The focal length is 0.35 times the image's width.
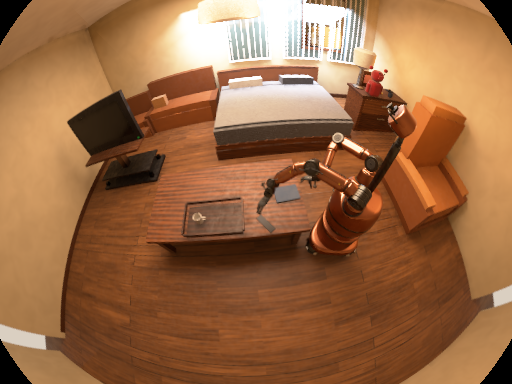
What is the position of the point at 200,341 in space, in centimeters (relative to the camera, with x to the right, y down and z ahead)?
(-53.5, 144.1, 122.9)

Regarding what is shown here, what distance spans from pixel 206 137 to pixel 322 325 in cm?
315.8

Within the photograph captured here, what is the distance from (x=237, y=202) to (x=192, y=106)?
2.431 m

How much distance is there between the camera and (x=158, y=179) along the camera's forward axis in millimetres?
2462

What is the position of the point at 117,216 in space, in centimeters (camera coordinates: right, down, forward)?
(-210.4, 37.2, 211.5)

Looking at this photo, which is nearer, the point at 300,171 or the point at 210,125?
the point at 300,171

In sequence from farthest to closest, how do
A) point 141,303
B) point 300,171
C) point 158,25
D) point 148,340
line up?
point 158,25
point 141,303
point 148,340
point 300,171

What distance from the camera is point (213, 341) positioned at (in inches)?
48.61

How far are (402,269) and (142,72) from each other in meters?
5.608

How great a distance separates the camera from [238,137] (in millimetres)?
2296

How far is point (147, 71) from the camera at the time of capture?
8.952 ft

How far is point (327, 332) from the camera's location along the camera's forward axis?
121.1 centimetres

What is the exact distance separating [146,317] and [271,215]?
5.820ft

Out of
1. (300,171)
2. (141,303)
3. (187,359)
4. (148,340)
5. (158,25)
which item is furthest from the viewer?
(158,25)

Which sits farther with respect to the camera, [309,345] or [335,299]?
[335,299]

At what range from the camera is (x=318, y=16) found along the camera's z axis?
6.815ft

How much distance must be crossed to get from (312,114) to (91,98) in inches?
169.56

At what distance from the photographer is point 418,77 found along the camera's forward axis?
5.550 ft

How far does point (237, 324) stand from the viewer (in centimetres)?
134.0

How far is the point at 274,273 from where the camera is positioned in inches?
63.74

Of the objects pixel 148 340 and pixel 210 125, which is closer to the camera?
pixel 148 340

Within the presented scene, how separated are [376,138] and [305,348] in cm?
343.0

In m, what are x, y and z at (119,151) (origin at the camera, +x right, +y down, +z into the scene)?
(-1.907, -0.566, 1.931)
